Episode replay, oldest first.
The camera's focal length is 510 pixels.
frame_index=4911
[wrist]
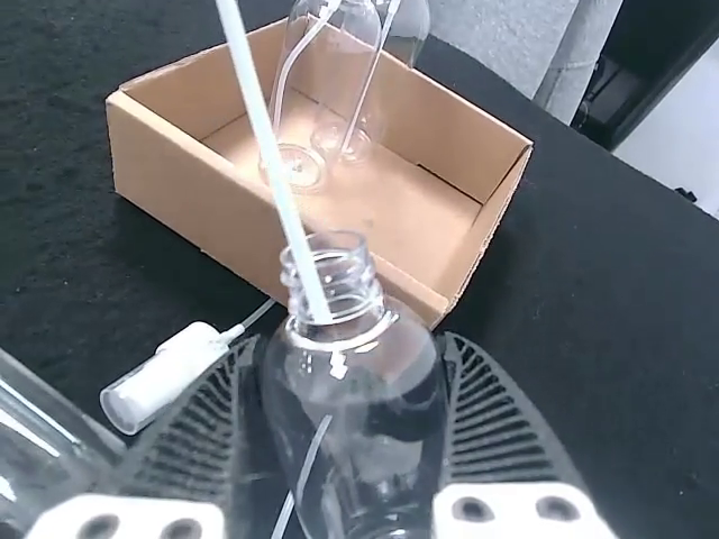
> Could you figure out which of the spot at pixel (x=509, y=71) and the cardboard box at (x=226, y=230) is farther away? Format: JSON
{"estimate": "spot at pixel (x=509, y=71)"}
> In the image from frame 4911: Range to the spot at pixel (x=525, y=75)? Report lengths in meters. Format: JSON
{"estimate_m": 0.540}
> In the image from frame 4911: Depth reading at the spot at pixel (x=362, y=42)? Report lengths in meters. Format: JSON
{"estimate_m": 0.233}
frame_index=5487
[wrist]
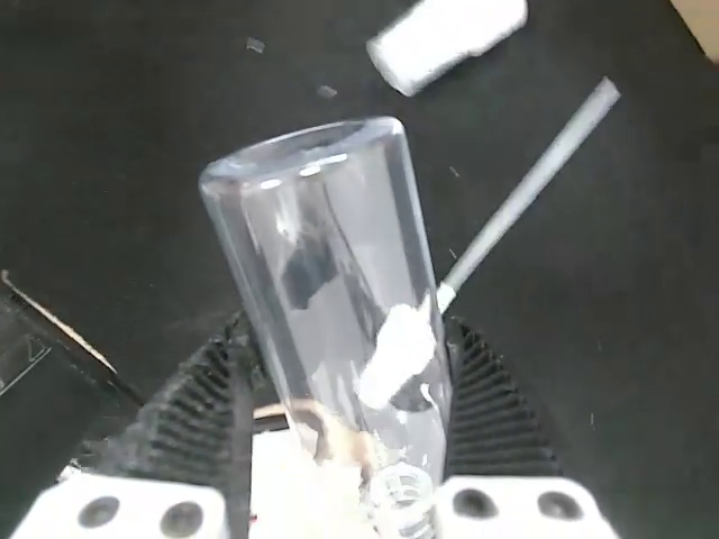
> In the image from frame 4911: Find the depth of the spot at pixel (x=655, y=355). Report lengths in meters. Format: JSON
{"estimate_m": 0.283}
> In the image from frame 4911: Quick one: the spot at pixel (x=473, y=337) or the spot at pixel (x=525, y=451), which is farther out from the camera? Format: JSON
{"estimate": "spot at pixel (x=473, y=337)"}
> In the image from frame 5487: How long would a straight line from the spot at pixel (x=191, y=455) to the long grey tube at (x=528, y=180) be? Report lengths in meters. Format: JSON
{"estimate_m": 0.150}
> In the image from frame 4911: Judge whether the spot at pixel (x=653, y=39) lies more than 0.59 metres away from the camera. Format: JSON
{"estimate": true}
